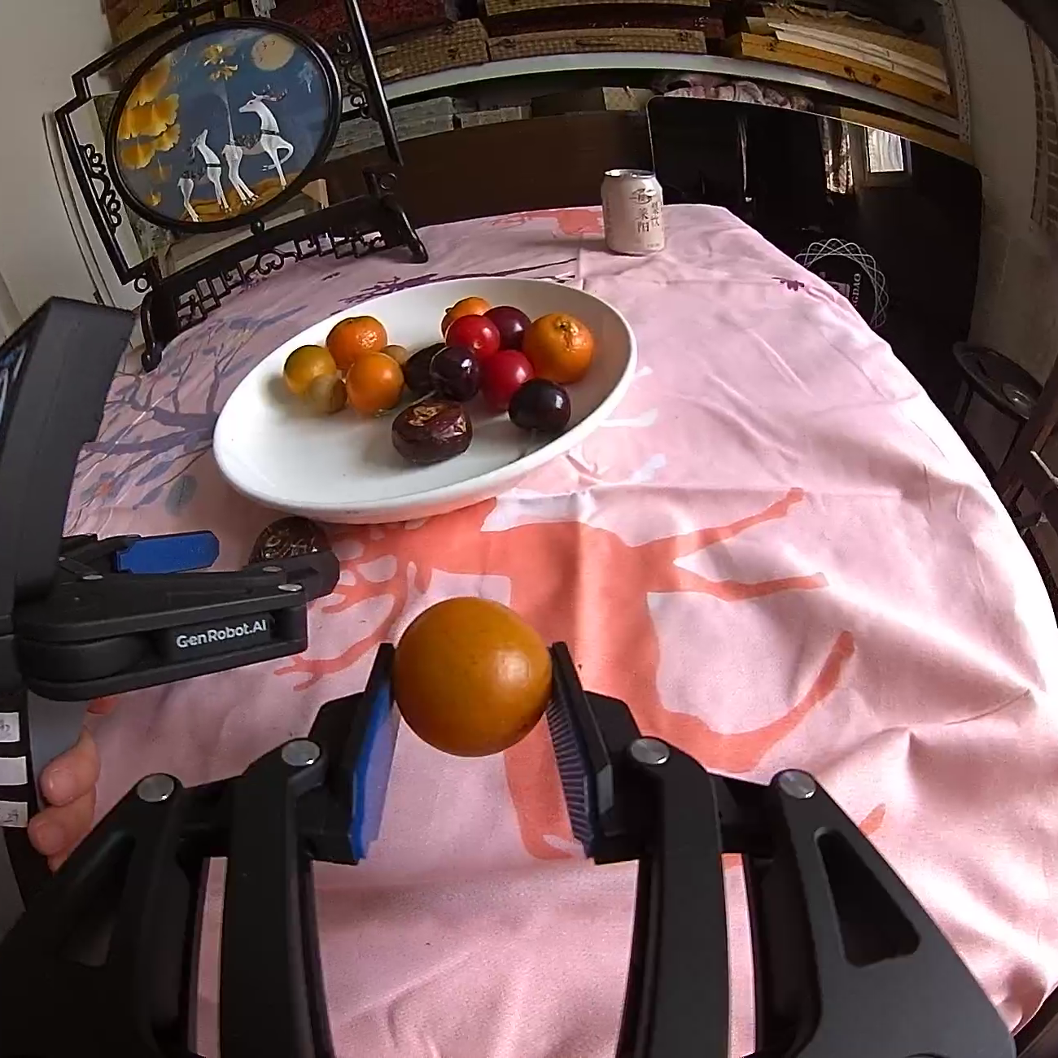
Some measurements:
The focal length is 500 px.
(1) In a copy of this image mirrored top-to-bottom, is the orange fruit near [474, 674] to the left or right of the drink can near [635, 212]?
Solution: left
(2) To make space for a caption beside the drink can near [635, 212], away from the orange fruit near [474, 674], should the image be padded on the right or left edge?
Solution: right
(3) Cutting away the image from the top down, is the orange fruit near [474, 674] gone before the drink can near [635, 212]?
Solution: no
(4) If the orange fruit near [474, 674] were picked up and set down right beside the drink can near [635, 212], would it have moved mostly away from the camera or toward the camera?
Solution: away from the camera
